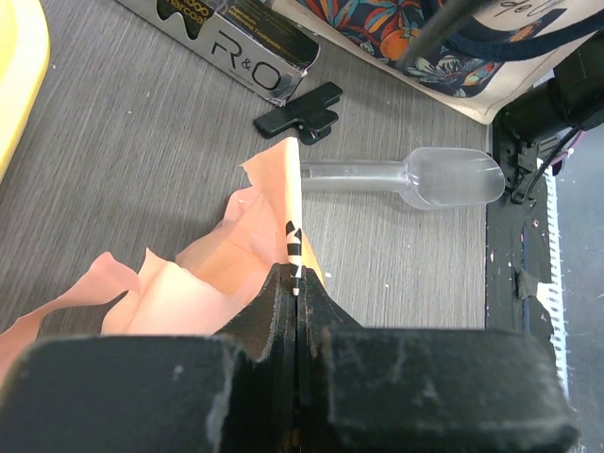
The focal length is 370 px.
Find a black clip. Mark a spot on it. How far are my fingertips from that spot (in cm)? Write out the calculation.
Where the fingertips would meet: at (294, 274), depth ≈ 14.9 cm
Black clip: at (307, 113), depth ≈ 33.6 cm
Ahead = object depth - fingertip depth = 33.6 - 14.9 = 18.7 cm
Right of the fingertips ≈ 0.7 cm
Down from the fingertips ≈ -12.2 cm
Straight-line distance = √(ahead² + right² + down²) = √(18.7² + 0.7² + (-12.2)²) = 22.3 cm
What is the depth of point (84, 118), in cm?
26.6
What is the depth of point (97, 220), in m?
0.25
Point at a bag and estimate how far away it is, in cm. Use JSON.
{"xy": [477, 73], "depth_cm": 37.6}
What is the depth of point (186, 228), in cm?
27.8
